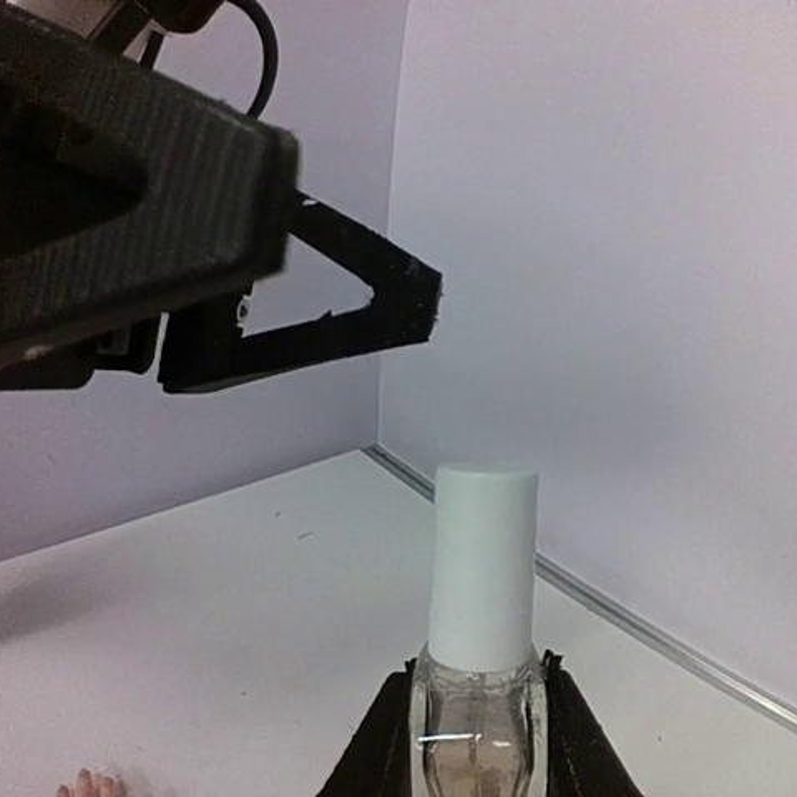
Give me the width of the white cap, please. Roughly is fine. roughly 15 millimeters
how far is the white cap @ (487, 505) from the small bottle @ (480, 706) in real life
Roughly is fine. roughly 32 millimeters
